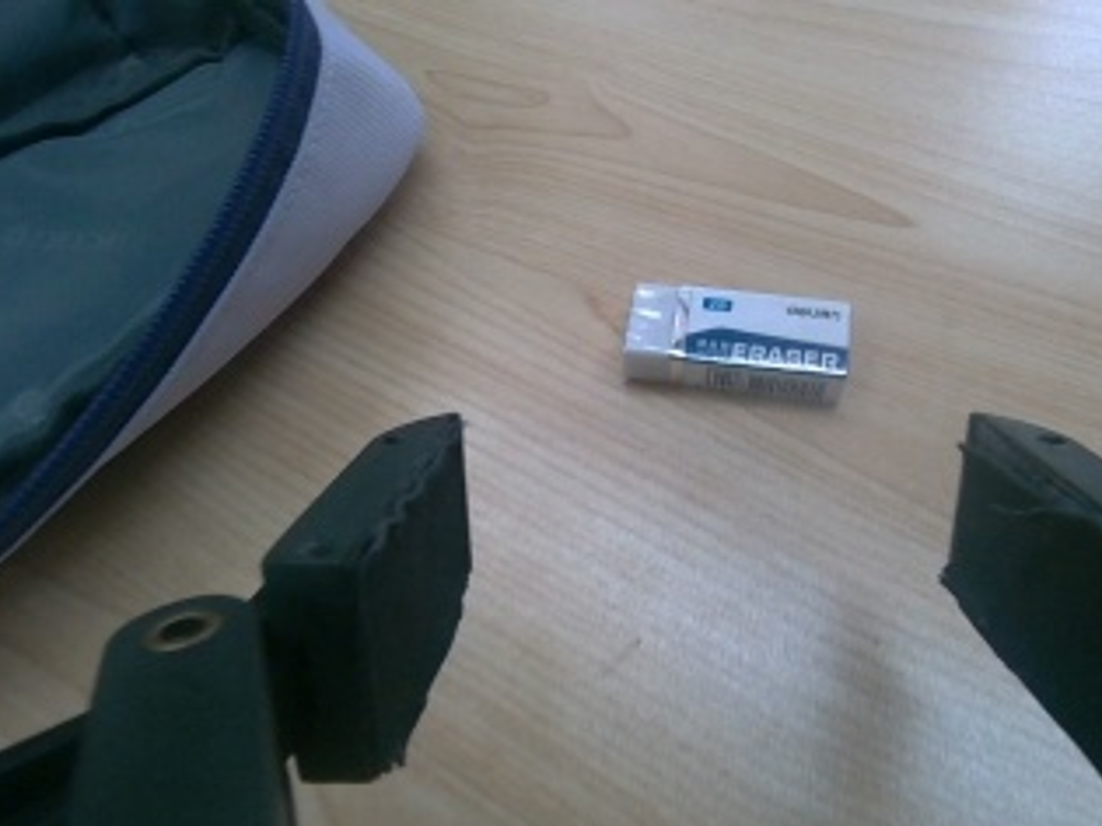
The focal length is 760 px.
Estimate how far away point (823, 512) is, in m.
0.140
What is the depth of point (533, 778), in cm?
12.0
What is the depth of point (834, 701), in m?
0.124
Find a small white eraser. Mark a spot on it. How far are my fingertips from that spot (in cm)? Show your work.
Where the fingertips would meet: pixel (705, 463), depth ≈ 11.2 cm
Small white eraser: pixel (725, 341), depth ≈ 14.6 cm
Ahead = object depth − fingertip depth = 14.6 − 11.2 = 3.4 cm
Right of the fingertips ≈ 0.7 cm
Down from the fingertips ≈ -2.1 cm
Straight-line distance = √(ahead² + right² + down²) = √(3.4² + 0.7² + (-2.1)²) = 4.1 cm
